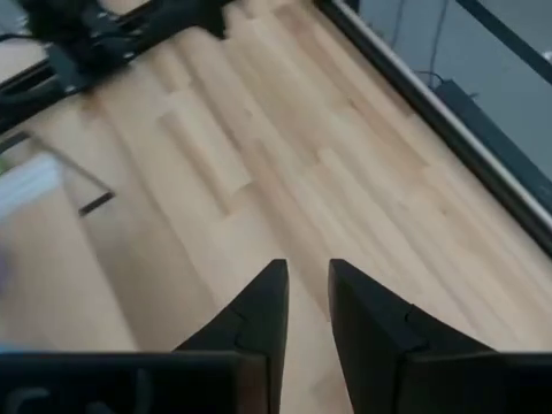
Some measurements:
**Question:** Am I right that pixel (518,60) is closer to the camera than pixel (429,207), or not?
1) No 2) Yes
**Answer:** 1)

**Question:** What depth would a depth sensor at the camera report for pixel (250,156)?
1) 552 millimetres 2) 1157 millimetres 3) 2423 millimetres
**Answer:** 1)

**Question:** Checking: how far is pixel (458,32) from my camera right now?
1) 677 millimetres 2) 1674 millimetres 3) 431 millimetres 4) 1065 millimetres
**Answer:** 2)

